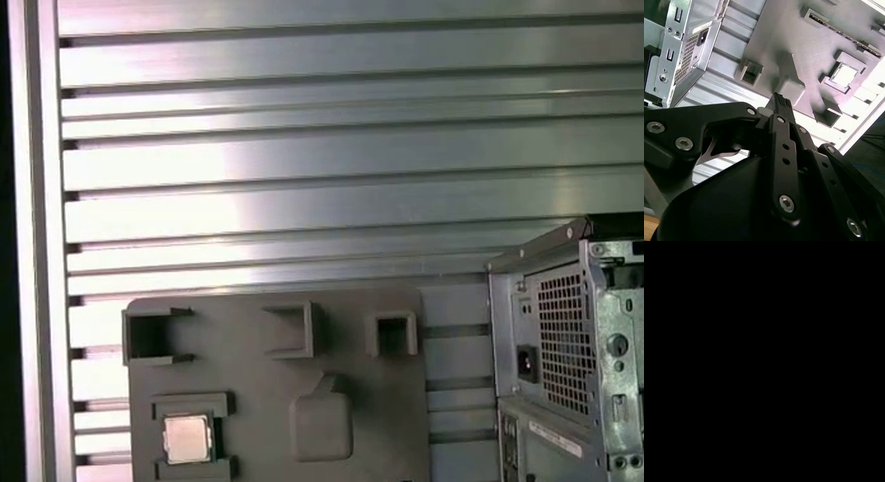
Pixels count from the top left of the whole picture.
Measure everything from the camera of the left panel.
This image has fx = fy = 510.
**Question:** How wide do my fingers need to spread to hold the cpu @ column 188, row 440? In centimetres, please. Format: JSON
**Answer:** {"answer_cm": 3.4}

